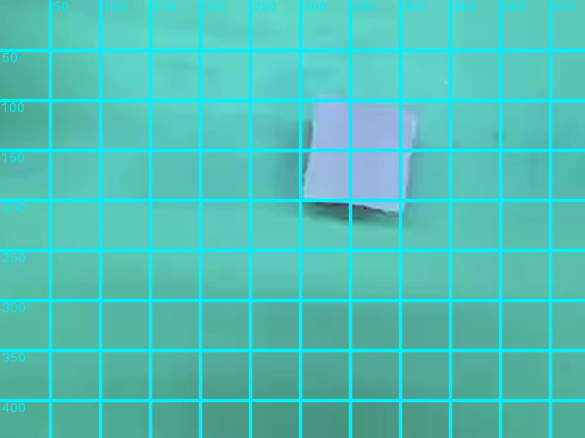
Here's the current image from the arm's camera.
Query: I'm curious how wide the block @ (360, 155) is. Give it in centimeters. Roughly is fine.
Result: 6
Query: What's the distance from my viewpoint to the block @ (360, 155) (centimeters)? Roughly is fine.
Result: 45
